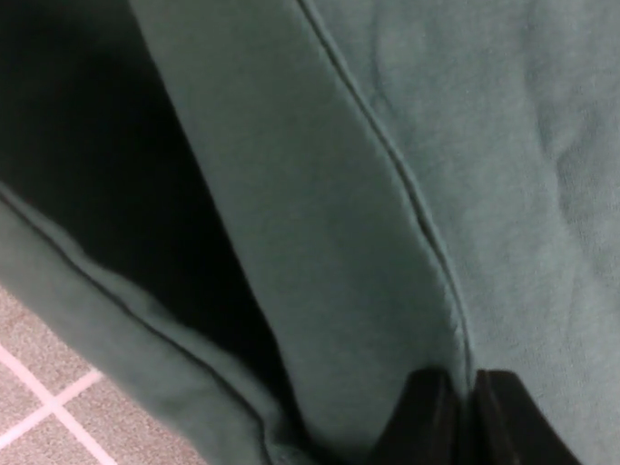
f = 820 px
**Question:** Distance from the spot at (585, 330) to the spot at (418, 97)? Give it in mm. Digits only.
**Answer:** 72

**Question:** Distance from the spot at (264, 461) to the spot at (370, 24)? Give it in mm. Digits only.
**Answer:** 100

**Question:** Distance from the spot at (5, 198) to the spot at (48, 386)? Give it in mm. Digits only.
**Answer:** 46

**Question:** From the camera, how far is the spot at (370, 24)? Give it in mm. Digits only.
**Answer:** 179

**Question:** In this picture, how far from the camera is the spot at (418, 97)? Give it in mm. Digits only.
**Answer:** 183

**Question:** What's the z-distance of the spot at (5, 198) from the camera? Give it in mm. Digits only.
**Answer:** 179

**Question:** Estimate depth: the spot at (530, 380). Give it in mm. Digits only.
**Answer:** 199

